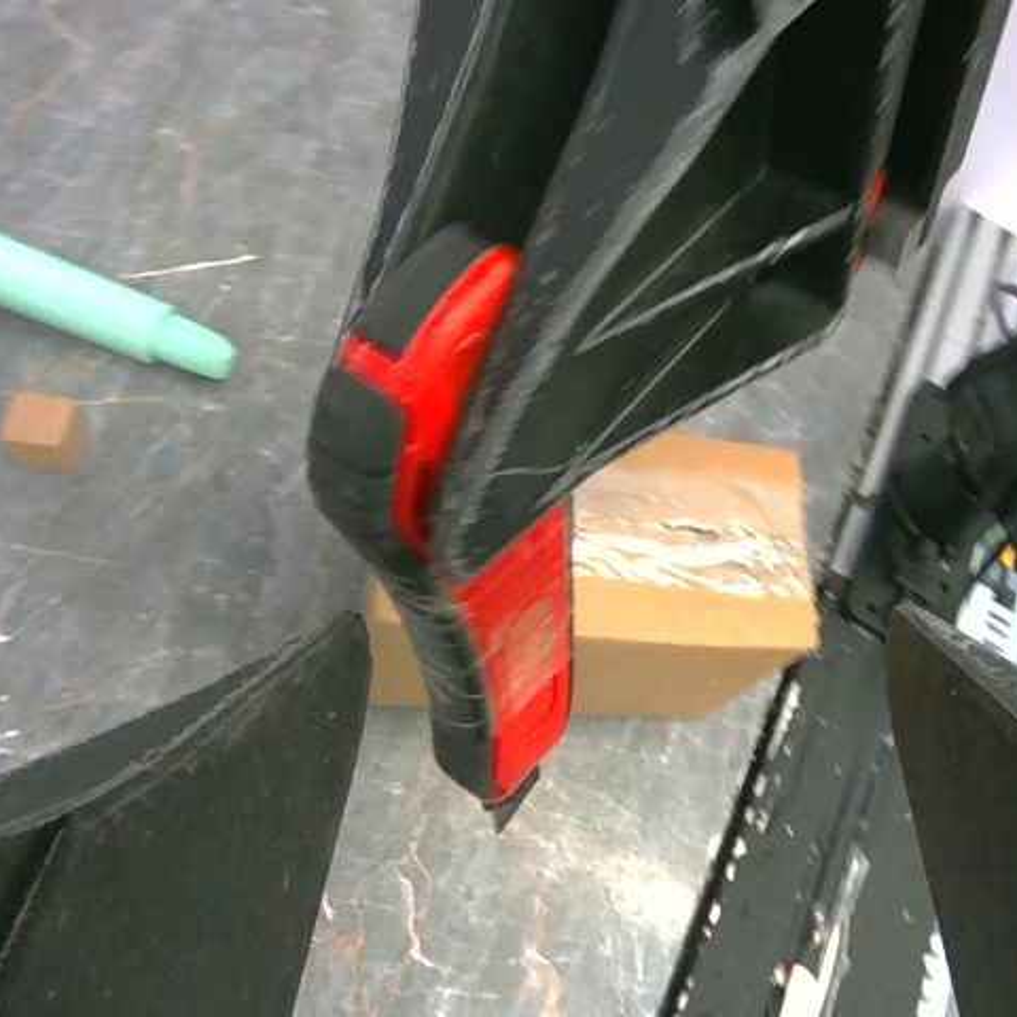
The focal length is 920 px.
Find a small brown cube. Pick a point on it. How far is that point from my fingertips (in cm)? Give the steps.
Where the fingertips would meet: pixel (623, 626), depth ~ 14.9 cm
Small brown cube: pixel (43, 422), depth ~ 41.0 cm
Forward = object depth - fingertip depth = 41.0 - 14.9 = 26.1 cm
Right of the fingertips ~ -26.5 cm
Down from the fingertips ~ -5.9 cm
Straight-line distance = sqrt(forward**2 + right**2 + down**2) = sqrt(26.1**2 + (-26.5)**2 + (-5.9)**2) = 37.7 cm
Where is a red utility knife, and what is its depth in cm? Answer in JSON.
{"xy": [486, 619], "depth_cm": 15.4}
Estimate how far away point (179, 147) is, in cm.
52.9
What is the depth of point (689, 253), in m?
0.132
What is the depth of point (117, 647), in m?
0.402
